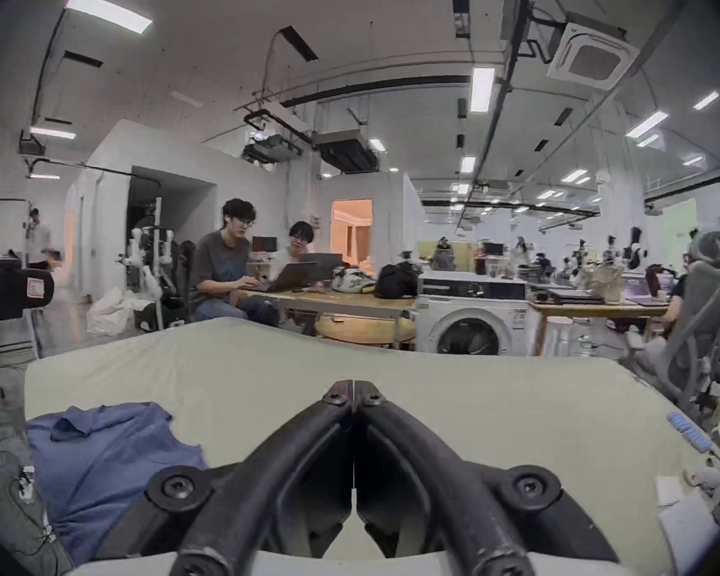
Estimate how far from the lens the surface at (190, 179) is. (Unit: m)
About 3.85 meters from the camera.
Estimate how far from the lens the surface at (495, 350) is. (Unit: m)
About 1.25 meters from the camera.
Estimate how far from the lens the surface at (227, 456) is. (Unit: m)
About 0.37 meters from the camera.
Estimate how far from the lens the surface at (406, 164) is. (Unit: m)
About 7.77 meters from the camera.
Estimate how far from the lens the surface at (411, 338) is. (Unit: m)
About 1.39 meters from the camera.
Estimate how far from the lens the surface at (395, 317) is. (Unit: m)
About 1.36 meters from the camera.
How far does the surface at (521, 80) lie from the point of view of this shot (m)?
I'd estimate 3.67 meters.
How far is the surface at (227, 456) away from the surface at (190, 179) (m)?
My estimate is 5.17 meters.
